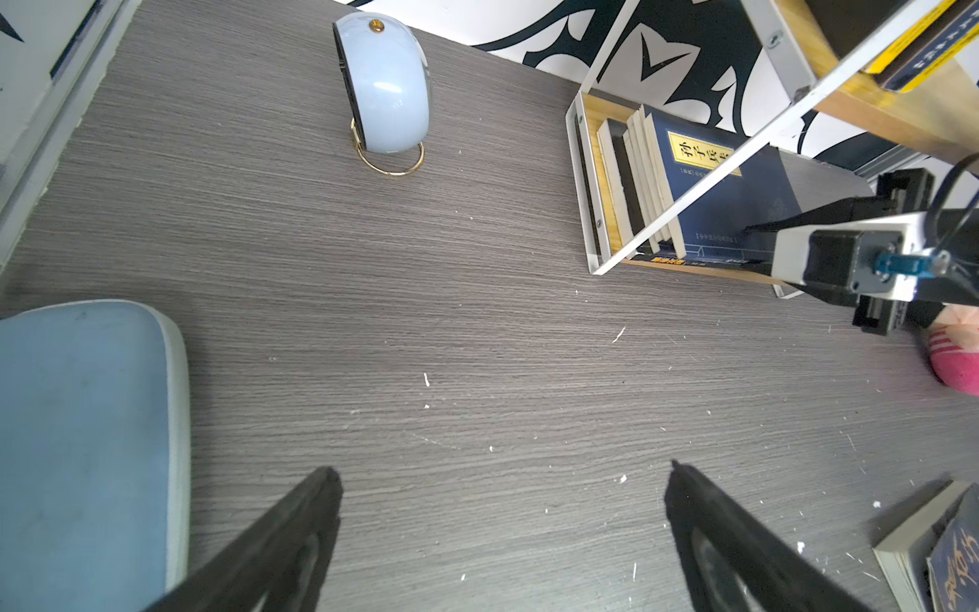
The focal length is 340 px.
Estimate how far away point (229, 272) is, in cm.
23.6
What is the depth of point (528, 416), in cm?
27.2
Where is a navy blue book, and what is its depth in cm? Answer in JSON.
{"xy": [725, 207], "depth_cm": 31.4}
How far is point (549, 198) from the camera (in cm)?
36.7
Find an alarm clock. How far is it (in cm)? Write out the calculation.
Position in the image: (387, 90)
Edges: (348, 99), (429, 84)
Size in the image = √((429 − 348)² + (99 − 84)²) = 82 px
True size ≈ 5.7 cm
Depth = focal length × true size / size in the image = 340 × 5.7 / 82 = 23.6 cm
